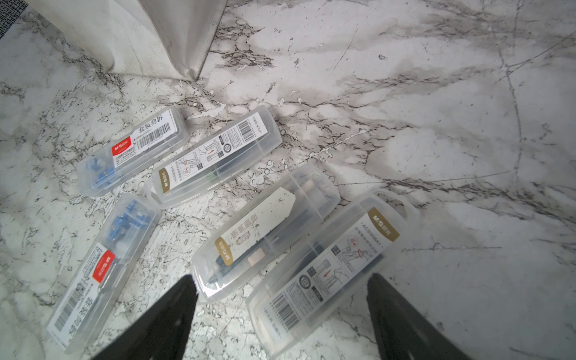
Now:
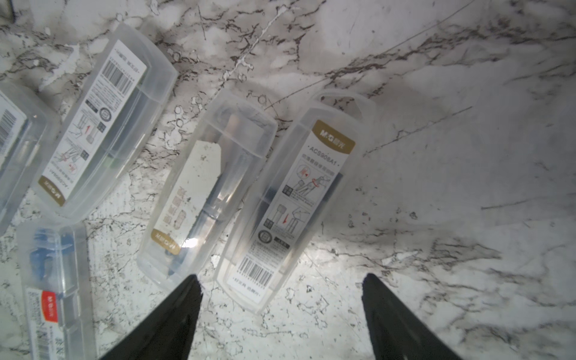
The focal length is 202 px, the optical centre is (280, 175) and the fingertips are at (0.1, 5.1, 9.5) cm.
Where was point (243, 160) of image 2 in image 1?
[306, 214]
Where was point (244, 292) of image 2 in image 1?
[269, 327]
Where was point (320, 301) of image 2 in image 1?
out of view
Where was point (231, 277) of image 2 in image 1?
[262, 307]
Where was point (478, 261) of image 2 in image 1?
out of view
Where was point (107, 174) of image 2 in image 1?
[205, 185]
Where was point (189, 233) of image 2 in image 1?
[245, 252]
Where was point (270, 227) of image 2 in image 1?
[312, 276]
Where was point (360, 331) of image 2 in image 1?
out of view
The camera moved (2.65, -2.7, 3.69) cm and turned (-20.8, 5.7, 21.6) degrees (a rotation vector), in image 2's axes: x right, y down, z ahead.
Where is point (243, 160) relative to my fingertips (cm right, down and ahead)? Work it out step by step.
Match in image 1: (306, 214)
Lens distortion: small
With the camera's turn undone = (306, 214) rotated by (20.8, -5.7, -21.6) degrees = (285, 133)
Shift in x = 285 − 243 = 42 px
Pixels from centre = 285 − 280 = 5 px
Depth = (focal length × move right − pixels from centre × move ahead) / shift = (202 × 2.65 − 5 × 3.69) / 42 = (535.3 − 18.45) / 42 = 516.85 / 42 = 12.3 cm
Right of the camera = (x − centre x) × depth / focal length = (243 − 280) × 12.3 / 202 = -2.3 cm
Down from the camera = (y − centre y) × depth / focal length = (160 − 175) × 12.3 / 202 = -0.9 cm
Offset = (right, down, depth) − fingertips = (-2.3, -0.9, 12.3) − (0.1, 5.1, 9.5) = (-2.4, -6.0, 2.8) cm
Between the fingers? no
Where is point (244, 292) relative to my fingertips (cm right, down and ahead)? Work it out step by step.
Match in image 1: (269, 327)
Lens distortion: small
With the camera's turn undone = (269, 327) rotated by (20.8, -5.7, -21.6) degrees = (288, 233)
Shift in y = 233 − 292 = -59 px
Pixels from centre = 233 − 175 = 58 px
Depth = (focal length × move down − pixels from centre × move ahead) / shift = (202 × (-2.7) − 58 × 3.69) / (-59) = (-545.4 − 214.02) / (-59) = -759.42 / (-59) = 12.9 cm
Right of the camera ≈ -2.3 cm
Down from the camera ≈ 7.0 cm
Offset = (right, down, depth) − fingertips = (-2.3, 7.0, 12.9) − (0.1, 5.1, 9.5) = (-2.4, 1.9, 3.4) cm
Between the fingers? no
